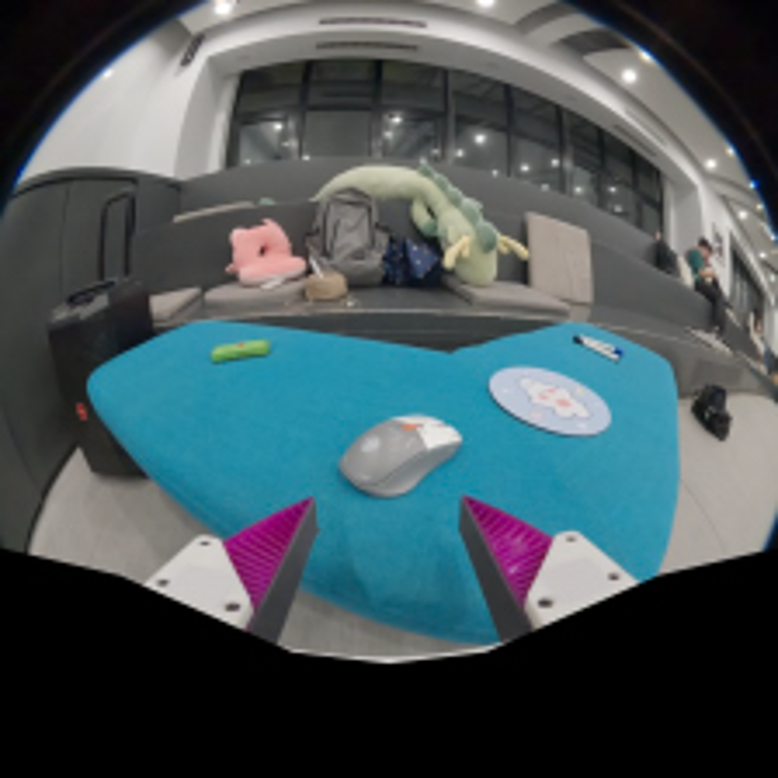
Prompt: To get the pink plush toy located at (262, 255) over to the large green plush toy located at (470, 244), would it have to go right or left in the image?
A) left
B) right
Response: B) right

Prompt: Is the grey computer mouse too wide to fit in the gripper, which opens to 0.11 meters?
A) Yes
B) No
Response: B) No

Prompt: Tell me whether the pink plush toy located at (262, 255) is left or right of the grey computer mouse in the image.
A) right
B) left
Response: B) left

Prompt: On screen, must the grey computer mouse move down or up to reach the pink plush toy located at (262, 255)?
A) down
B) up
Response: B) up

Prompt: If the pink plush toy located at (262, 255) is the reference, is the grey computer mouse closer to the camera or farther away?
A) closer
B) farther
Response: A) closer

Prompt: To reach the large green plush toy located at (470, 244) in this image, which way should the grey computer mouse go vertically?
A) up
B) down
Response: A) up

Prompt: From the camera's point of view, does the large green plush toy located at (470, 244) need to move closer or farther to get to the grey computer mouse?
A) farther
B) closer
Response: B) closer

